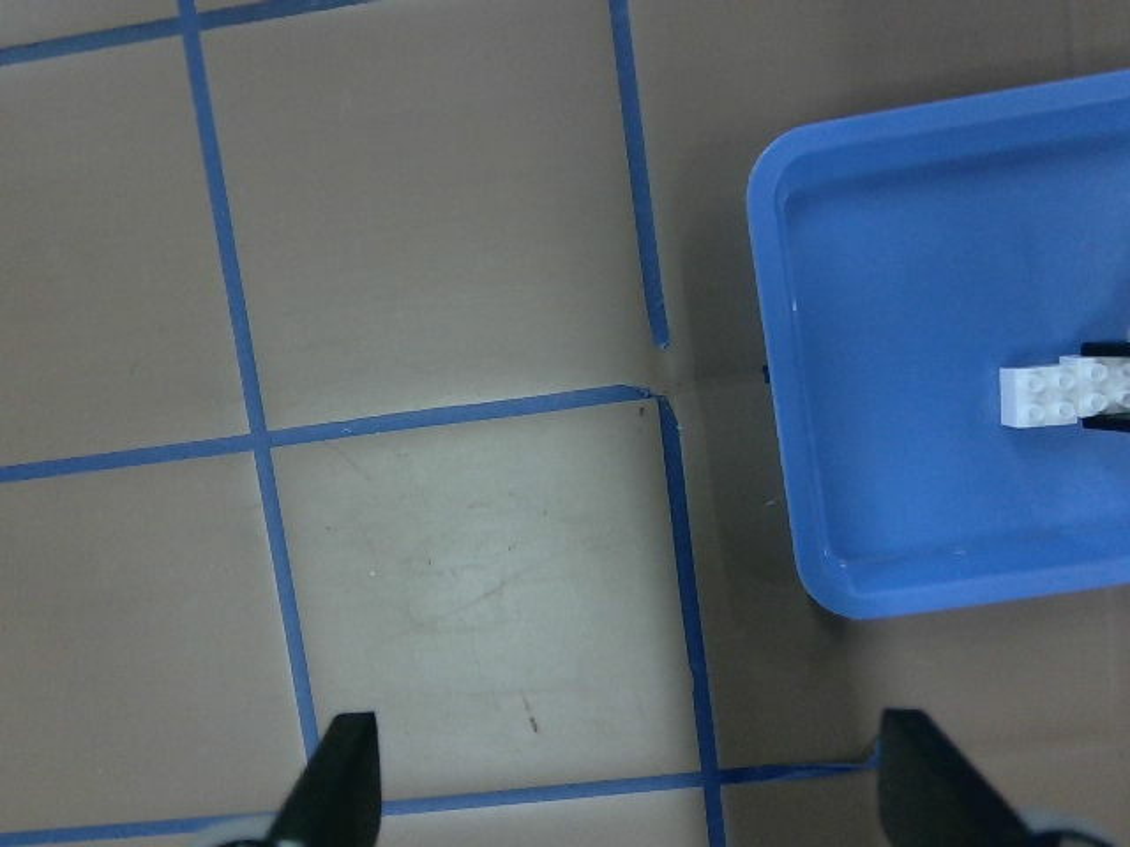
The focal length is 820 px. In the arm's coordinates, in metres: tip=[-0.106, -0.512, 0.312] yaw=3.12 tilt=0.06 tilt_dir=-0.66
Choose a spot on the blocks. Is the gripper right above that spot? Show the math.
Blocks: at (1063, 392)
Going straight down, the gripper lands at: (621, 482)
Error right in the picture ≈ 0.236 m
Error up in the picture ≈ 0.049 m
Picture right, in the arm's axes = (cos(yaw), sin(yaw)) = (cos(3.12), sin(3.12)) = (-1.000, 0.022)
Picture up, in the arm's axes = (-sin(yaw), cos(yaw)) = (-0.022, -1.000)
Move = error right × picture right + error up × picture up = 0.236 × (-1.000, 0.022) + 0.049 × (-0.022, -1.000) = (-0.237, -0.044) m
Target = tip + move = (-0.106, -0.512) + (-0.237, -0.044) = (-0.343, -0.556) m
Distance to move = √((-0.237)² + (-0.044)²) = 0.241 m
Lined up (within 0.02 m)? 0.241 ≥ 0.02, so no
